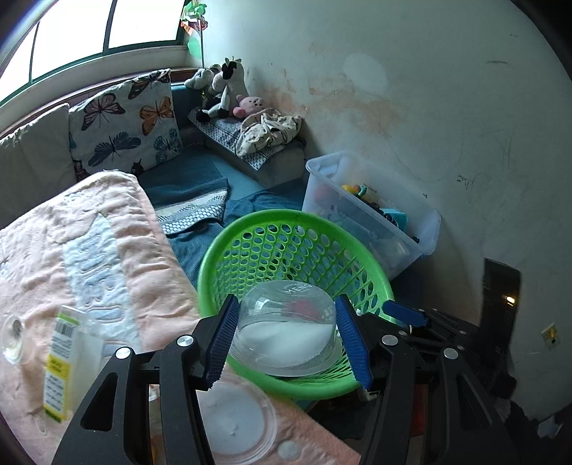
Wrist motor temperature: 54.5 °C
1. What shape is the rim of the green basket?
The rim of the green basket is round.
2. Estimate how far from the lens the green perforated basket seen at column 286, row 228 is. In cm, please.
36.7 centimeters
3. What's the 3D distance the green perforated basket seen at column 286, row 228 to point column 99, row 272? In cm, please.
29.8 centimeters
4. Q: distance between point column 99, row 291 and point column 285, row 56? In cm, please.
112.4 centimeters
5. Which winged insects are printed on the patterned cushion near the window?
The cushion is printed with butterflies.
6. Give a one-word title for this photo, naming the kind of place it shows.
Bedroom
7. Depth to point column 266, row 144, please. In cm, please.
81.5 centimeters
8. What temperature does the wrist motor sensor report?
54.5 °C
